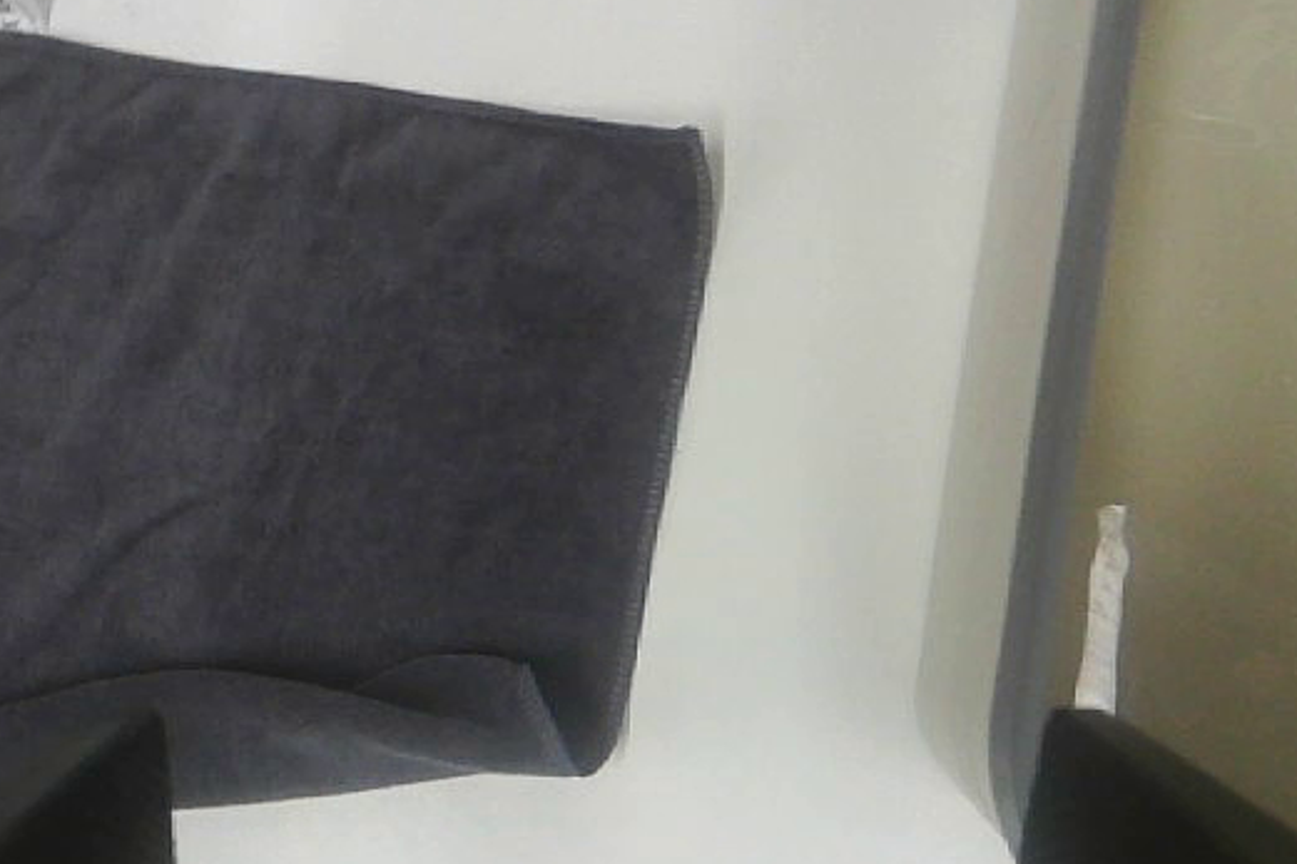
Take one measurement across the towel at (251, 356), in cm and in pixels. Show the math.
Physical size ≈ 28.2 cm
Edges: (186, 808), (292, 79)
Size in the image = √((292 − 186)² + (808 − 79)²) = 737 px
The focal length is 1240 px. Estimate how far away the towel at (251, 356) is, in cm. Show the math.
Depth = focal length × physical size / size in the image = 1240 × 28.2 / 737 = 47.4 cm
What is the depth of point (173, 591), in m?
0.47
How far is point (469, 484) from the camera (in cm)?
46.2
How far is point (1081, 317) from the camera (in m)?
0.45
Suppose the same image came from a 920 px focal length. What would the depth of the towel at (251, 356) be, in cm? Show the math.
Depth = focal length × physical size / size in the image = 920 × 28.2 / 737 = 35.2 cm
